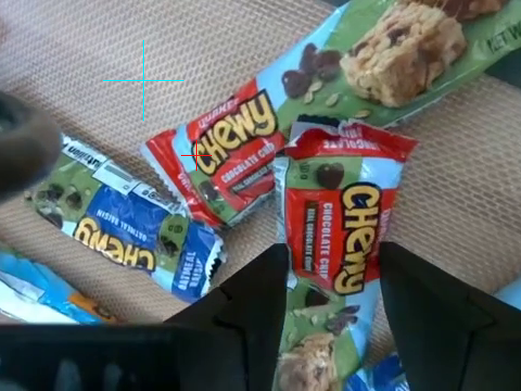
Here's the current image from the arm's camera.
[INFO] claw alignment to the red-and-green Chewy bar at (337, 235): 1 millimetre left, 11 millimetres up
